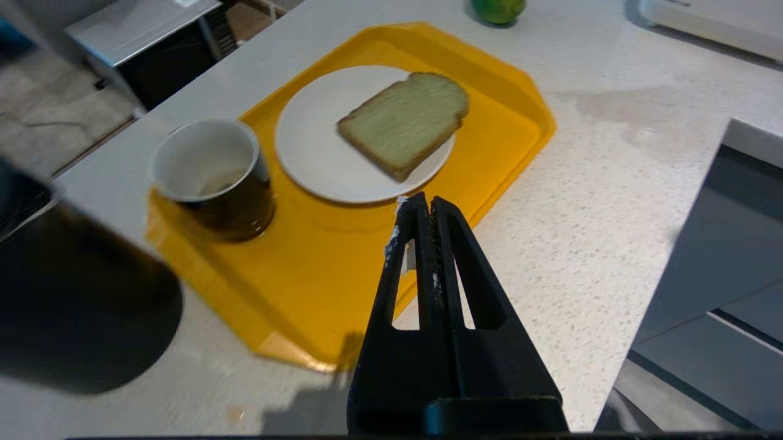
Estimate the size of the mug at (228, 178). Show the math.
Real span ≈ 11.7 cm
Opposite edges: (169, 135), (273, 211)
Span in pixels = sqrt((273 - 169)^2 + (211 - 135)^2) = 129 px
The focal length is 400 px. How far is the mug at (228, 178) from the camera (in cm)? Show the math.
Depth = focal length * real span / span in pixels = 400 * 11.7 / 129 = 36.3 cm
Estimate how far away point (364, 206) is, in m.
0.43
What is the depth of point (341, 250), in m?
0.41
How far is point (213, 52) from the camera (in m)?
1.69
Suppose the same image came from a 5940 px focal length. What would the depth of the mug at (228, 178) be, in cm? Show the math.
Depth = focal length * real span / span in pixels = 5940 * 11.7 / 129 = 538.7 cm
